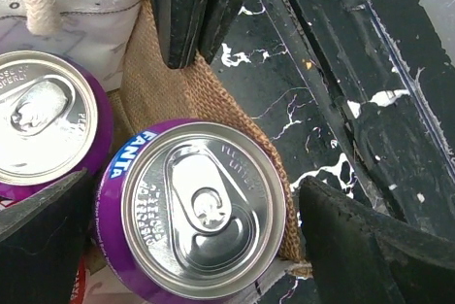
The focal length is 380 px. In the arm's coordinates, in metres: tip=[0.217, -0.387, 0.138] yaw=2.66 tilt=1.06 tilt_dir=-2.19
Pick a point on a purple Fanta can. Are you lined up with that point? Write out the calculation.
Purple Fanta can: at (202, 208)
Going straight down, the gripper lands at: (195, 186)
Offset right in the picture ≈ -0.006 m
Offset up in the picture ≈ -0.008 m
Picture right, in the arm's axes = (cos(yaw), sin(yaw)) = (cos(2.66), sin(2.66)) = (-0.886, 0.463)
Picture up, in the arm's axes = (-sin(yaw), cos(yaw)) = (-0.463, -0.886)
Move = offset right · picture right + offset up · picture up = -0.006 · (-0.886, 0.463) + (-0.008) · (-0.463, -0.886) = (0.009, 0.004) m
New position = tip + move = (0.217, -0.387) + (0.009, 0.004) = (0.226, -0.383) m
Distance to move = √(0.009² + 0.004²) = 0.010 m
Lined up (within 0.02 m)? 0.010 < 0.02, so yes
